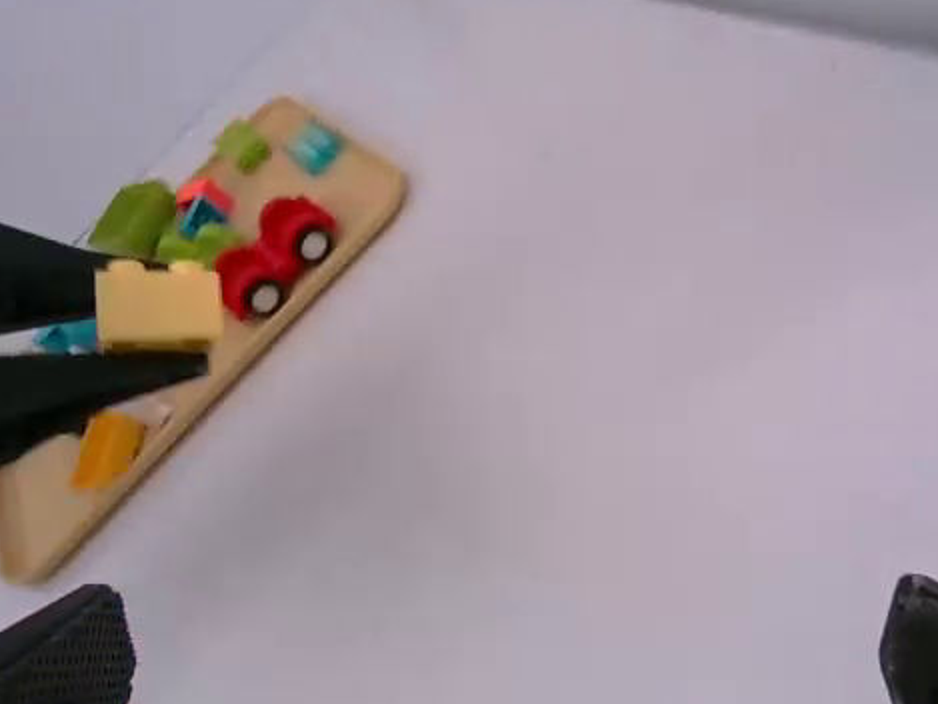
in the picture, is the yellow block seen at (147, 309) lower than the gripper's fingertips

No.

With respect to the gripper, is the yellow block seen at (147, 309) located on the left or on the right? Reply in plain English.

It's left for the yellow block seen at (147, 309).

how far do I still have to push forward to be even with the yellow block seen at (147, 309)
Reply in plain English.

About 4.9 inches along the axis.

